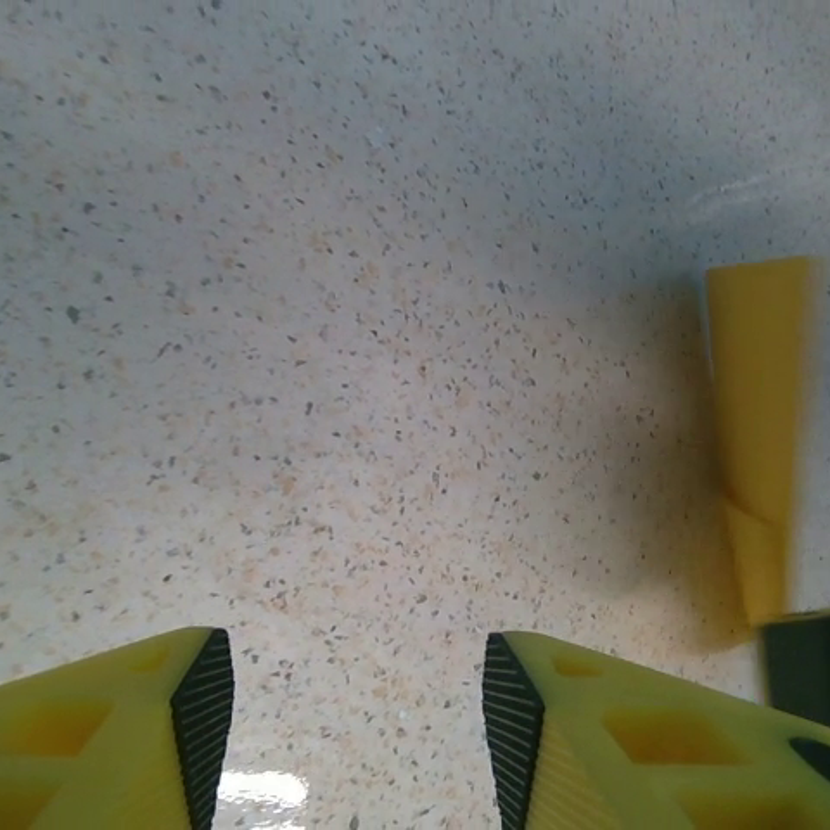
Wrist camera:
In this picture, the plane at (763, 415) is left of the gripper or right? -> Confirmed: right.
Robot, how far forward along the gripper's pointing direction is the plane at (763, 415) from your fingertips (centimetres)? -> Looks like 19.2 centimeters.
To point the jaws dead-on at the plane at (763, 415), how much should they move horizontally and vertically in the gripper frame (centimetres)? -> Move 17.4 centimeters right and 5.9 centimeters down.
